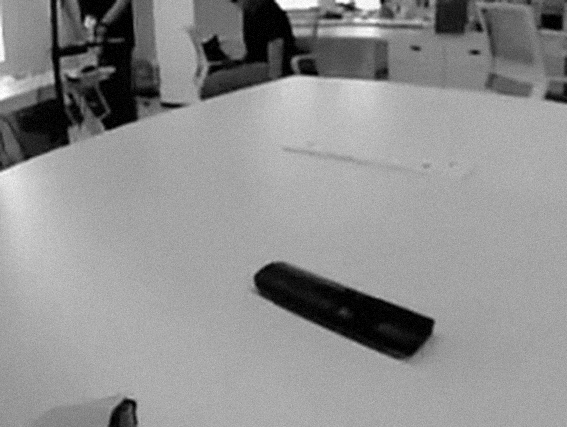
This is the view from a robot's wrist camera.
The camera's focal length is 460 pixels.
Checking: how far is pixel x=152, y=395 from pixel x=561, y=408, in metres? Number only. 0.258
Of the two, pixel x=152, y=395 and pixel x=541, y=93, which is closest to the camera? pixel x=152, y=395
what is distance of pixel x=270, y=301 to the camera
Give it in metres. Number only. 0.370
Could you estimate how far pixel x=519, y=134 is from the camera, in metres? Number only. 0.718
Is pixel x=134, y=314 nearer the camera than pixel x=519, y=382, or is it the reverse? pixel x=519, y=382
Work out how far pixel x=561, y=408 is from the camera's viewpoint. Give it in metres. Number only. 0.224
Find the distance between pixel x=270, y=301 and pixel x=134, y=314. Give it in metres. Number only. 0.115
